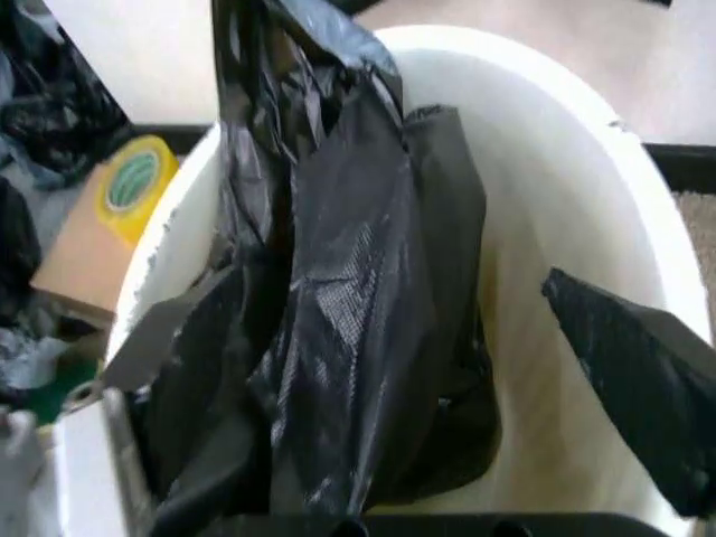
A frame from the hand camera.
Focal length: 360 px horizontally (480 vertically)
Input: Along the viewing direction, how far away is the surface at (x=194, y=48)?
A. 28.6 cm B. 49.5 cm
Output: B.
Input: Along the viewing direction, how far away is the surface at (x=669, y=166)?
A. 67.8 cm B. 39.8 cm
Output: B.
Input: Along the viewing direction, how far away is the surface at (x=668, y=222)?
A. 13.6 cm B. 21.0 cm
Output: A.
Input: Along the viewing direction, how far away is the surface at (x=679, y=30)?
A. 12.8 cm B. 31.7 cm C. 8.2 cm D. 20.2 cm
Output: B.
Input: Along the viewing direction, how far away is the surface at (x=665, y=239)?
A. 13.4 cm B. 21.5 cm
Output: A.
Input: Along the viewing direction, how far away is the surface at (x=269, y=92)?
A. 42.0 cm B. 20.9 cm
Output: B.
